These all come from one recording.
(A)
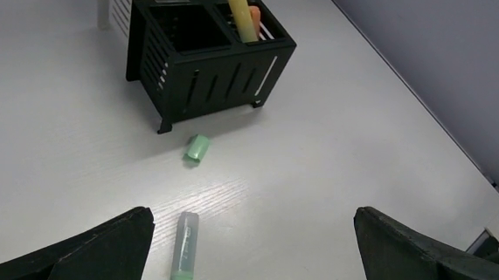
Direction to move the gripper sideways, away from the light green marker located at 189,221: right.
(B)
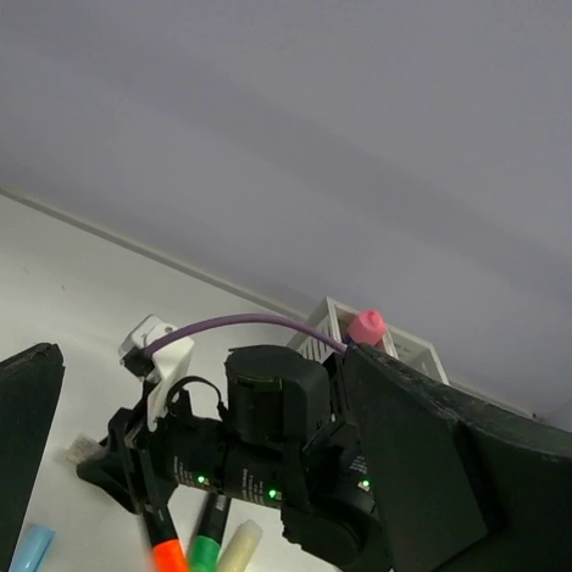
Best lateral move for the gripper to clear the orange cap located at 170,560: right.
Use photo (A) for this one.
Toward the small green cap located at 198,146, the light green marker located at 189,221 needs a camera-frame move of 0.3 cm right, 9.4 cm up and 4.4 cm forward.
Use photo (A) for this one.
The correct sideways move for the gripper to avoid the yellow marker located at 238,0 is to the right.
